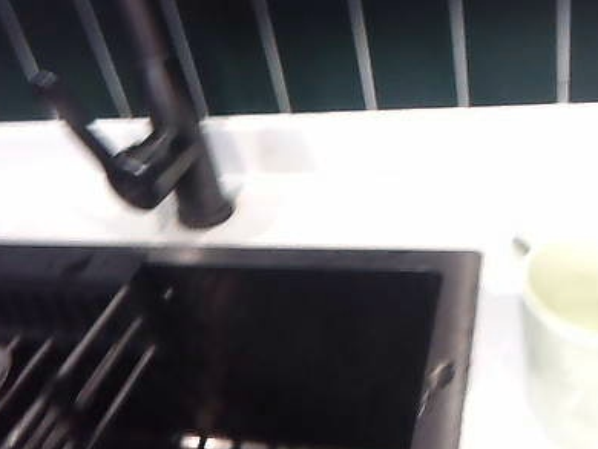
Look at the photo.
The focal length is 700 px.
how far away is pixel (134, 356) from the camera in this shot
Estimated at 22.1 in.
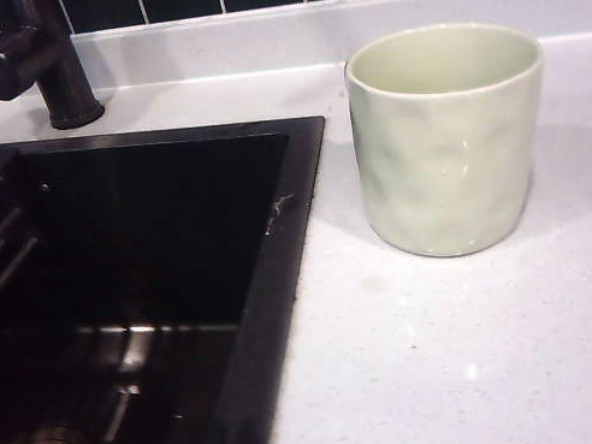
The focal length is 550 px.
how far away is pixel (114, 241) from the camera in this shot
Estimated at 19.5 in.
